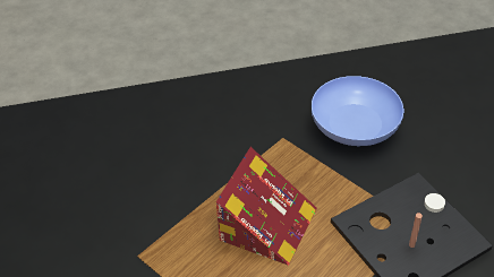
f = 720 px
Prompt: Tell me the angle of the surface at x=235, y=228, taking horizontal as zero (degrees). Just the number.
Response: 90

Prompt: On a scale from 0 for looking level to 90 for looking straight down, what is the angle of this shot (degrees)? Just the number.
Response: 46

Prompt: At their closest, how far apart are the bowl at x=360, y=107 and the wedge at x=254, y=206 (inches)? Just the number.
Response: 4.6

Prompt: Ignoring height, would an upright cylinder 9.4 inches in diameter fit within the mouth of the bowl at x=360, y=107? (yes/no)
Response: no

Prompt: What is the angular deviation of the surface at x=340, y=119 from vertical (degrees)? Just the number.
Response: 90

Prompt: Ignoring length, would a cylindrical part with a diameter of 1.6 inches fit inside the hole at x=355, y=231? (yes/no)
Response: no

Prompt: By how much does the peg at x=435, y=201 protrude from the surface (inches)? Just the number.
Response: 0.3

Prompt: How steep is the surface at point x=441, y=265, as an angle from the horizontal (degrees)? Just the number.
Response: 0

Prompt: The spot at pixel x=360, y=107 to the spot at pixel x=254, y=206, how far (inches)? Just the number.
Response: 12.2

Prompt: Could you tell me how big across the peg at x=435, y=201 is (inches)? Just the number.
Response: 1.2

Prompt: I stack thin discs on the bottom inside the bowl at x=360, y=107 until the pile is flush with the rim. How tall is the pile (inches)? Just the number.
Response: 1.4

